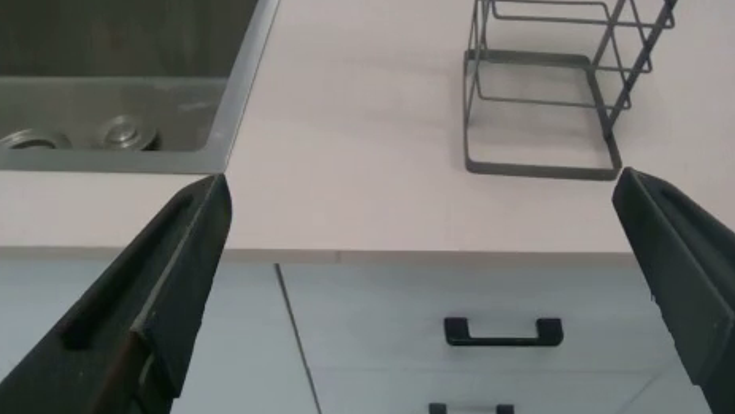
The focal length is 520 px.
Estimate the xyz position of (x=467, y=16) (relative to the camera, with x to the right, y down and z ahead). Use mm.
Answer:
(111, -209, 561)

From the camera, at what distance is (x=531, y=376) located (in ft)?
1.70

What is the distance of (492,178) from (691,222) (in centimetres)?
29.7

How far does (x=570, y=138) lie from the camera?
0.43 metres

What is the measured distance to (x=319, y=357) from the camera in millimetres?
483

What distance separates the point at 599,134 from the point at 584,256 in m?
0.13

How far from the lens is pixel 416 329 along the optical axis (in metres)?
0.43

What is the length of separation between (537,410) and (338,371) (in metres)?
0.26

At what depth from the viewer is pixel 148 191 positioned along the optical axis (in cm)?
39.1

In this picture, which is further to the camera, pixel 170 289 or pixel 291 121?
pixel 291 121

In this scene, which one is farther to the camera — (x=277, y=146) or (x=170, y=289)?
(x=277, y=146)

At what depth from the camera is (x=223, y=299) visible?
1.312 feet

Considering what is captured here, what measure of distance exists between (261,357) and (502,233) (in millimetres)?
260

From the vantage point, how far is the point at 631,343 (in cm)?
45.1

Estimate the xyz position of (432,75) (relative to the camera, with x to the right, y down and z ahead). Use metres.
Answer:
(0.063, -0.125, 0.487)

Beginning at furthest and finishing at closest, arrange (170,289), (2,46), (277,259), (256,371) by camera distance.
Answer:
(2,46) > (256,371) > (277,259) > (170,289)

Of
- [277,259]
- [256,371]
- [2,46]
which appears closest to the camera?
[277,259]

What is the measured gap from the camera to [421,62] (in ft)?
1.64

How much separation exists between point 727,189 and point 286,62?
0.40 meters

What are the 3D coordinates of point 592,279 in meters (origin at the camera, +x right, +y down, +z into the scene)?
(0.166, 0.053, 0.371)

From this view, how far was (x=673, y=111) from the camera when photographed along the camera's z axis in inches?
18.12

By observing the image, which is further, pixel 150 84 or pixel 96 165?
pixel 150 84

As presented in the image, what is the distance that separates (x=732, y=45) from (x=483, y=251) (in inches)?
16.56
